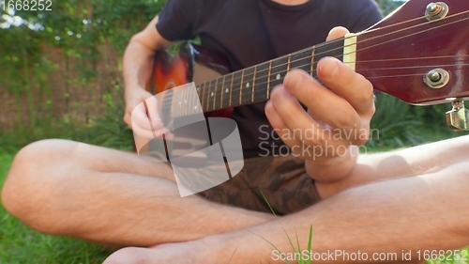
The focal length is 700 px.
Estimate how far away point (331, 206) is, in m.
1.183
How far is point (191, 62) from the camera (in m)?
1.556
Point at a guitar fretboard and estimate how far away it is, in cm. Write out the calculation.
Position in the image: (258, 79)
Edge pixels: (177, 107), (342, 45)
Apparent size = √((342 − 177)² + (107 − 45)²) = 176 px
Actual size ≈ 30.7 cm
Distance from the camera = focal length × actual size ÷ apparent size = 700 × 30.7 ÷ 176 = 122.1 cm
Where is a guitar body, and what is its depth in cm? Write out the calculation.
Position in the image: (188, 70)
Edge pixels: (154, 66), (227, 73)
Apparent size = √((227 − 154)² + (73 − 66)²) = 73 px
Actual size ≈ 16.7 cm
Distance from the camera = focal length × actual size ÷ apparent size = 700 × 16.7 ÷ 73 = 160.1 cm
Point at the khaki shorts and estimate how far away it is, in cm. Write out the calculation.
Position in the image: (265, 186)
Edge pixels: (147, 154), (314, 188)
Apparent size = √((314 − 147)² + (188 − 154)²) = 170 px
Actual size ≈ 33.4 cm
Distance from the camera = focal length × actual size ÷ apparent size = 700 × 33.4 ÷ 170 = 137.5 cm
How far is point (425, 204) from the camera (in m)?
1.112
